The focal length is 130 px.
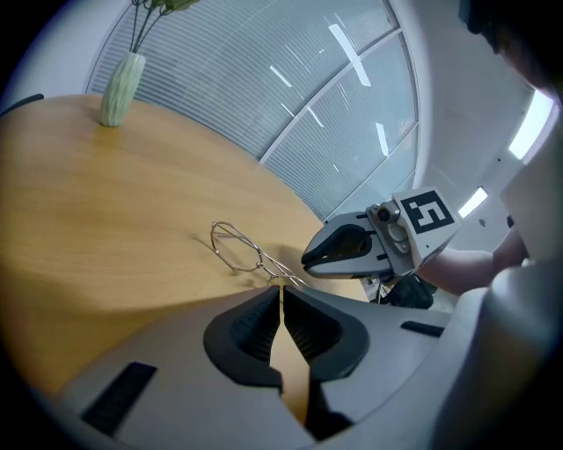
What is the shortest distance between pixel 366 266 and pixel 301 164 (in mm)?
920

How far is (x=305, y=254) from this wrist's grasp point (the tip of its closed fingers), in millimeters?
60

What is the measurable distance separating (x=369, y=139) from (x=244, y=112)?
1.055m

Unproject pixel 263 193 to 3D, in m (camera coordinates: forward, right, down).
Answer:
(0.356, -0.047, -0.081)

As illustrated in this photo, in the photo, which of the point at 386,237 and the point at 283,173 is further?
the point at 283,173

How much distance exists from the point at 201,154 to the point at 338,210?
5.211 feet

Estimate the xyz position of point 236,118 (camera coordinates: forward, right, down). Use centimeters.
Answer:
(56.2, -23.0, -54.6)

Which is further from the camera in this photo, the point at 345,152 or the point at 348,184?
the point at 348,184

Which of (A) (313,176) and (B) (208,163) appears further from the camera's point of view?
(A) (313,176)

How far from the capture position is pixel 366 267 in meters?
0.134

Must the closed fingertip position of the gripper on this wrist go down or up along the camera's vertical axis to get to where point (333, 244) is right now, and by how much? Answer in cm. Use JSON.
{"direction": "up", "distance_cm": 2.2}

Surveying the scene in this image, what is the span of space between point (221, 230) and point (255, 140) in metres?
0.728

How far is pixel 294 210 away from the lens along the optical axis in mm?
443

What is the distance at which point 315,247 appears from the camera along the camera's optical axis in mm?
166

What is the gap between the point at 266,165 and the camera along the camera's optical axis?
0.827 m

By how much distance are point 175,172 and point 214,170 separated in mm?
100

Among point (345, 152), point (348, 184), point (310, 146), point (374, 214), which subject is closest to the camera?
point (374, 214)

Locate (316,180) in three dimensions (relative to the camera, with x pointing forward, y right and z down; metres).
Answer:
(1.086, 0.304, -0.367)

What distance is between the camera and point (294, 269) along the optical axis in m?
0.205

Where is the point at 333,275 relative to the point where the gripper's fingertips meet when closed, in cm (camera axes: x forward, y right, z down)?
(3.3, 5.4, 0.8)

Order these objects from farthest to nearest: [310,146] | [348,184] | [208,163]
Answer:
[348,184] > [310,146] > [208,163]

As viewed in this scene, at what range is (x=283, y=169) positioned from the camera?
2.935 feet

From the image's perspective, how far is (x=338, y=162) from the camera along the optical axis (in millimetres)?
1019

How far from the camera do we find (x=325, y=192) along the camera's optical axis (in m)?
1.238

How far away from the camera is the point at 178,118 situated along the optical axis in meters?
0.343

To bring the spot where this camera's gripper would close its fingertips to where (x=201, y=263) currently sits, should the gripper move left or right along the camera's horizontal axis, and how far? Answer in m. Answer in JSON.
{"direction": "left", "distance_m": 0.082}

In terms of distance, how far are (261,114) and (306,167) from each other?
1.624ft
